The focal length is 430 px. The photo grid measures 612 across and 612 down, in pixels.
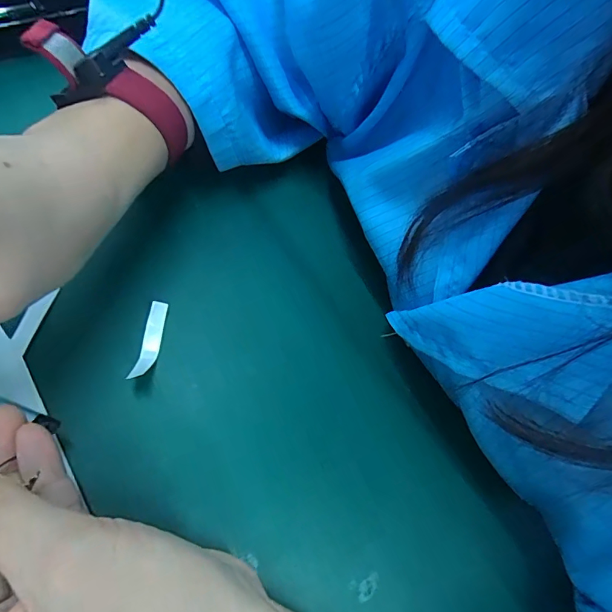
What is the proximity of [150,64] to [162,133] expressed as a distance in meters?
0.031

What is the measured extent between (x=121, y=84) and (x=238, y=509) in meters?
0.193

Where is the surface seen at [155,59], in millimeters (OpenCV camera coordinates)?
(-70, -114, 197)

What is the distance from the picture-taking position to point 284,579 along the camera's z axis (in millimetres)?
178

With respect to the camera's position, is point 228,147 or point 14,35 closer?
point 228,147

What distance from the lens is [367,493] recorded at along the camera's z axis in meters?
0.208

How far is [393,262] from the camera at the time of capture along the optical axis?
220 millimetres

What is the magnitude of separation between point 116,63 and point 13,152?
7.3 centimetres

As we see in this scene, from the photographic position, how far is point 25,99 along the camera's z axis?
0.310 m

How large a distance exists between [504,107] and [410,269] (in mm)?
79

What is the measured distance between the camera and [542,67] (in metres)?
0.155

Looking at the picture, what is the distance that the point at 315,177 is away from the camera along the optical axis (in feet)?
0.949

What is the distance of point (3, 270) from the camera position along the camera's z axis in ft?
0.449

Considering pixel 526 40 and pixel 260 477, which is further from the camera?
pixel 260 477

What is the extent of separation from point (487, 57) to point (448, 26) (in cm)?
2.0

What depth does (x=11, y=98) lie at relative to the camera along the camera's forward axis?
11.97 inches

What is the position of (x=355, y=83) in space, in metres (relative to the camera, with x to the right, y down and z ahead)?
(0.027, -0.119, 0.229)

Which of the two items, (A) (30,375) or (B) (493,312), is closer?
(B) (493,312)

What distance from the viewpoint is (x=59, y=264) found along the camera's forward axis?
0.155 m

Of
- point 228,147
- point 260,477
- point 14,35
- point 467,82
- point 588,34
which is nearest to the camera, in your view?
point 588,34

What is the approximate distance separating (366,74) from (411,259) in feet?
0.335

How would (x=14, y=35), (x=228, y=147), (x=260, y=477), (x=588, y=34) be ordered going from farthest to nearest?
1. (x=14, y=35)
2. (x=228, y=147)
3. (x=260, y=477)
4. (x=588, y=34)

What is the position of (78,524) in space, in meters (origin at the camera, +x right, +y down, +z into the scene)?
(-0.060, 0.058, 0.113)
